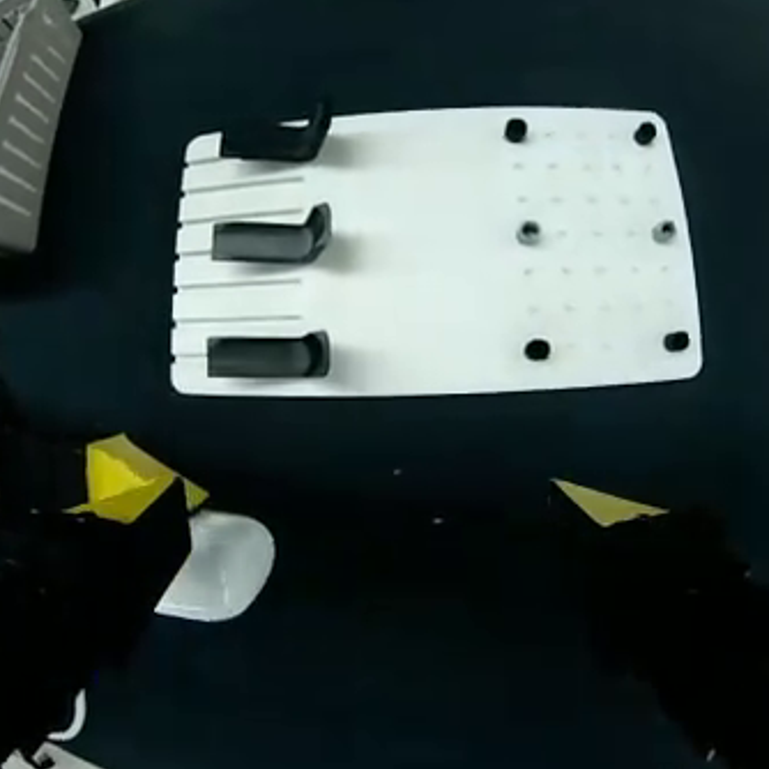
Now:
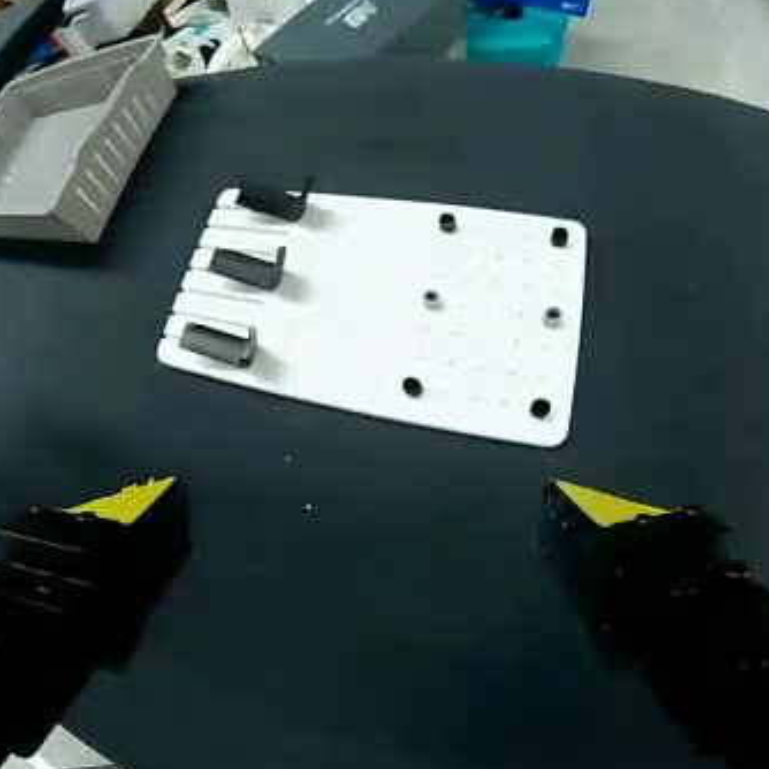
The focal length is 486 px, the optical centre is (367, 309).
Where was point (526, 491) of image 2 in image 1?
[672, 432]
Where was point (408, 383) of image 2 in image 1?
[532, 346]
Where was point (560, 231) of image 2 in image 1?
[646, 126]
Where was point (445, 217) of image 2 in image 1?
[513, 124]
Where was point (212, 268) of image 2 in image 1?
[219, 252]
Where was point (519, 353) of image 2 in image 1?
[639, 282]
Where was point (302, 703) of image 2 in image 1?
[485, 712]
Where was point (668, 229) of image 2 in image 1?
[736, 112]
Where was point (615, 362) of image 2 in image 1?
[726, 270]
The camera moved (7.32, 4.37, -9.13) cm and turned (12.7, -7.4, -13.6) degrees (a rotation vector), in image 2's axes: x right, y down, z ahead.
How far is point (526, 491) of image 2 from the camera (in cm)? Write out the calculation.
Match in image 1: (672, 432)
Lens distortion: too large to triangulate
Estimated depth ≈ 27.0 cm
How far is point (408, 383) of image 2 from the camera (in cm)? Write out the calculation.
Match in image 1: (532, 346)
Lens distortion: too large to triangulate
Estimated depth ≈ 29.9 cm
